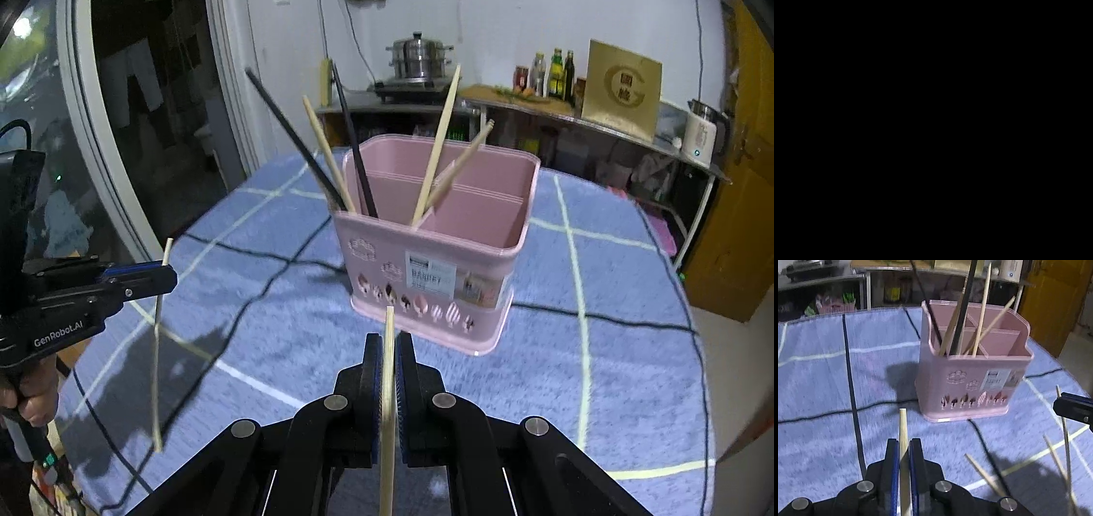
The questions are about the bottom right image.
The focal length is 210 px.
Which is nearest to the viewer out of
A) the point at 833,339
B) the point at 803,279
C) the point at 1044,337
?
the point at 833,339

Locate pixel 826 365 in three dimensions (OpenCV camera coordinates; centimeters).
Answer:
(-19.8, -4.2, 34.9)

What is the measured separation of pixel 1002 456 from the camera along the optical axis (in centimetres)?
27.2

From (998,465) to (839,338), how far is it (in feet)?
1.303

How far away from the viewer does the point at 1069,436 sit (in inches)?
12.44

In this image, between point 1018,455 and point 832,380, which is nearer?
point 1018,455

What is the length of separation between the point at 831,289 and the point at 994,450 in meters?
1.156

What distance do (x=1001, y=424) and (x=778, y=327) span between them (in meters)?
0.552

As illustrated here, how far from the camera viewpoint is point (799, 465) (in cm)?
20.7

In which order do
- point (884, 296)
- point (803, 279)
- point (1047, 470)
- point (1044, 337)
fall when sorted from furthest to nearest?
point (1044, 337) > point (884, 296) > point (803, 279) > point (1047, 470)

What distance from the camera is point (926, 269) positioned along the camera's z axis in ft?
3.337

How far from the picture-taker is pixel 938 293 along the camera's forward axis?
4.871ft

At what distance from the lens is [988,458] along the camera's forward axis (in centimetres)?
26.6

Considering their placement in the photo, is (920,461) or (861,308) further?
(861,308)

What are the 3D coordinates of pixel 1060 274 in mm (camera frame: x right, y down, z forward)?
(1057, -909, 1318)

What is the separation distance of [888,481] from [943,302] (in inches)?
10.22

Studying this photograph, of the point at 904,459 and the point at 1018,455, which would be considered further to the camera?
the point at 1018,455

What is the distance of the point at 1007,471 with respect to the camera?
25.5cm

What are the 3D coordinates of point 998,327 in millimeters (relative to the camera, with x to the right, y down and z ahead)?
(105, -97, 326)

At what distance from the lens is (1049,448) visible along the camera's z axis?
0.954 feet

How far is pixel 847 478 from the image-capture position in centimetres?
21.1

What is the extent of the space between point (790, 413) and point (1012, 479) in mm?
329

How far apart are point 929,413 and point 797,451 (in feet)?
0.624
